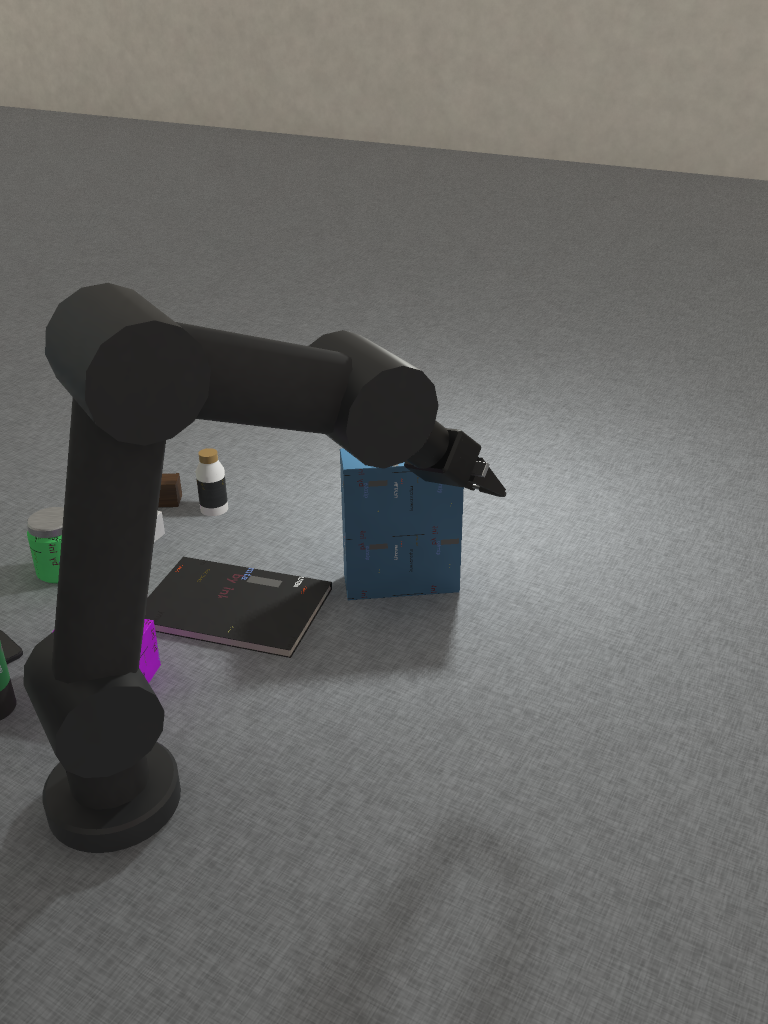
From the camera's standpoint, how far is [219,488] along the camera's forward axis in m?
1.55

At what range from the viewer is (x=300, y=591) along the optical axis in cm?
136.5

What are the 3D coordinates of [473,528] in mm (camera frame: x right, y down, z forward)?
(143, 26, 1532)

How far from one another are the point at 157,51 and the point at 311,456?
3878 millimetres

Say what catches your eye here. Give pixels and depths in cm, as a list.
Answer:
- box (398, 532): 131.8 cm
- book (236, 606): 133.6 cm

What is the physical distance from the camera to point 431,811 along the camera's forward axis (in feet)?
3.40

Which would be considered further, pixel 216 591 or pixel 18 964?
pixel 216 591

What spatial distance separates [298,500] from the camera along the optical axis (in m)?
1.61

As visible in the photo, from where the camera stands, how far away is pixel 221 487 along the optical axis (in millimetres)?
1554

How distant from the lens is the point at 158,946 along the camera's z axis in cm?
90.1

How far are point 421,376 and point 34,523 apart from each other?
702 millimetres

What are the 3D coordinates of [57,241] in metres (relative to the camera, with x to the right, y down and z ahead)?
(-1.023, -0.847, 3.010)

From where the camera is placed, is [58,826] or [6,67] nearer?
[58,826]

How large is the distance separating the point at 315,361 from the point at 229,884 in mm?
525

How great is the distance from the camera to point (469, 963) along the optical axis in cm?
88.4

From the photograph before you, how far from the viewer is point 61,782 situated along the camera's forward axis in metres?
1.03

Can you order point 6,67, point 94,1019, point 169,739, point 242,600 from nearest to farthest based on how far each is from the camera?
point 94,1019 < point 169,739 < point 242,600 < point 6,67

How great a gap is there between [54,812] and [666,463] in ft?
3.87
